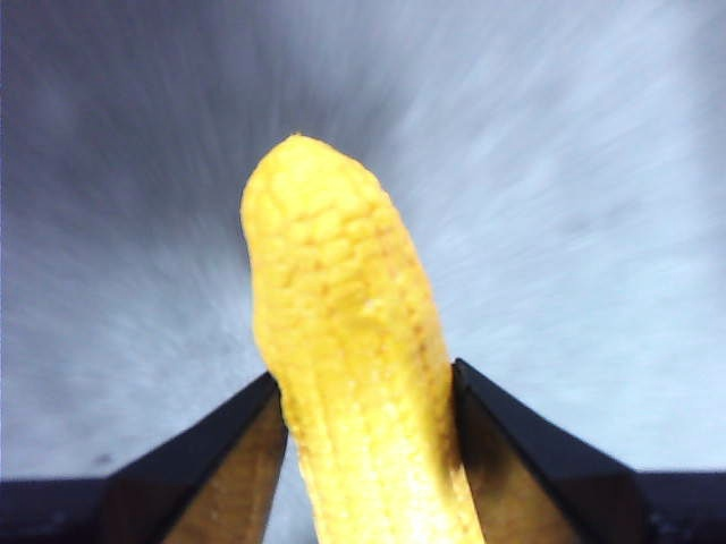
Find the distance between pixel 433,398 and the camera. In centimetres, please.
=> approx. 11.4 cm
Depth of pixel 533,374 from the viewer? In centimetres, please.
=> approx. 21.8 cm
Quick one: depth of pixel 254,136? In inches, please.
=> approx. 6.4 in
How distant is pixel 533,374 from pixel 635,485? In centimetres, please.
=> approx. 13.0 cm
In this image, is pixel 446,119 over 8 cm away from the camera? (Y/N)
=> Y
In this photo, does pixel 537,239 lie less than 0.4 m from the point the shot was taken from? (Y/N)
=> Y
